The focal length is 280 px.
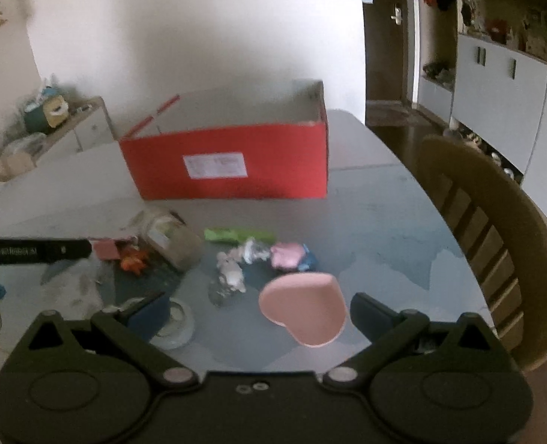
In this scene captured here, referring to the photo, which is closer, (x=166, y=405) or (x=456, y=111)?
(x=166, y=405)

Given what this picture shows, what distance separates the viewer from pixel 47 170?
0.589 m

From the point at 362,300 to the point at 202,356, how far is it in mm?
146

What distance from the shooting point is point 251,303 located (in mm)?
240

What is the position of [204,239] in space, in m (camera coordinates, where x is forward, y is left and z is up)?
(0.311, 0.078, -0.020)

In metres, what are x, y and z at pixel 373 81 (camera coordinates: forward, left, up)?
(2.478, -1.035, 1.443)

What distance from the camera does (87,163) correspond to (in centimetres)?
54.9

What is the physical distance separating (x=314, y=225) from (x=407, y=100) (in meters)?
2.928

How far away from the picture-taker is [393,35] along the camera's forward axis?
2137 millimetres

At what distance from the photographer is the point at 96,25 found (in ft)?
2.693

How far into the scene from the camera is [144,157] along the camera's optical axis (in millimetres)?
331

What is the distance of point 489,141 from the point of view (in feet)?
5.073

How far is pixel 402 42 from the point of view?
7.150 feet

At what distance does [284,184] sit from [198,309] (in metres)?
0.179

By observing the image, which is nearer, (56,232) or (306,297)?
(306,297)

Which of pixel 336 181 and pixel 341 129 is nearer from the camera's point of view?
pixel 336 181

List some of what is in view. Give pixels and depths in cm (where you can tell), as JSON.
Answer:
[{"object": "pink heart-shaped box", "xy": [303, 313], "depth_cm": 21.0}, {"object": "clear tape roll", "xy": [176, 322]}]

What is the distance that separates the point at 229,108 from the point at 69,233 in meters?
0.352
